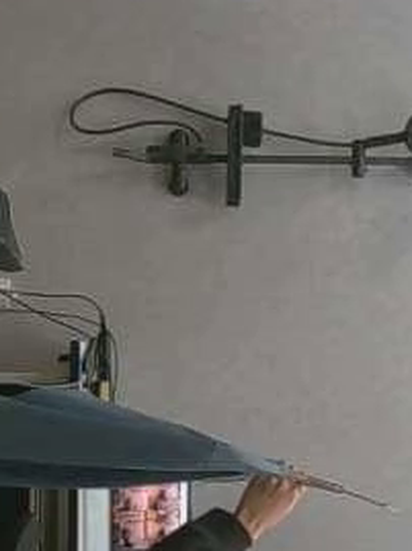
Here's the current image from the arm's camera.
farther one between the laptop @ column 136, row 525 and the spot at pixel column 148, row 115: the spot at pixel column 148, row 115
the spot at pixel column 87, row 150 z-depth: 2.47 metres
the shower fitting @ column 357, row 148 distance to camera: 2.38 metres
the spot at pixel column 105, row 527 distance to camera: 2.06 metres
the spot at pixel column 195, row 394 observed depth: 2.36 metres
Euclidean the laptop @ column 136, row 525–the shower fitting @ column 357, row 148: 1.23 metres
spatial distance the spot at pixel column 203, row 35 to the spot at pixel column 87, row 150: 0.48 metres
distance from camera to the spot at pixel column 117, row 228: 2.44 metres
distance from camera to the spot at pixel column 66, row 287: 2.41 metres
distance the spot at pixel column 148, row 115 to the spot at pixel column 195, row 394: 0.84 metres
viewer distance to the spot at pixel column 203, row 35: 2.51 metres
